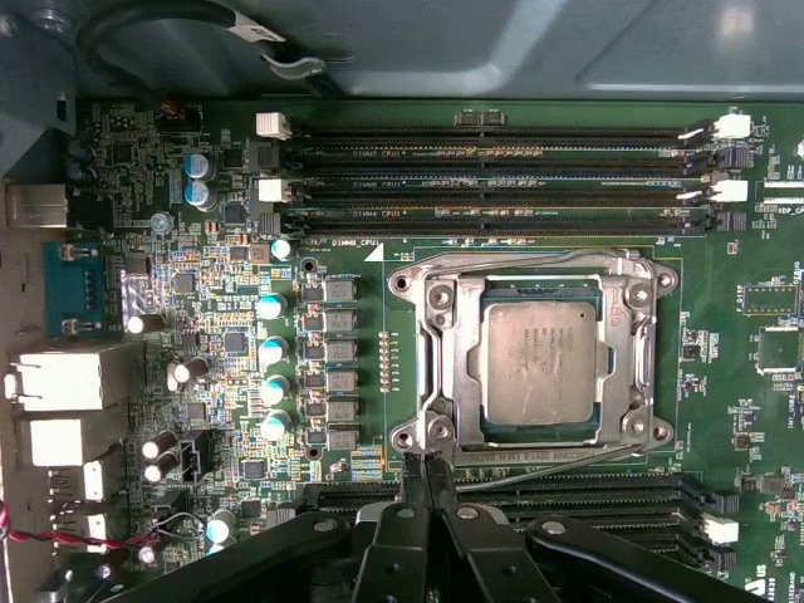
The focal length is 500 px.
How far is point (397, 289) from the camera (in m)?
0.175
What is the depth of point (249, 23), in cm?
12.6
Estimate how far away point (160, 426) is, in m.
0.177
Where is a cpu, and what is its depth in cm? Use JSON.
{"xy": [540, 362], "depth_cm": 17.2}
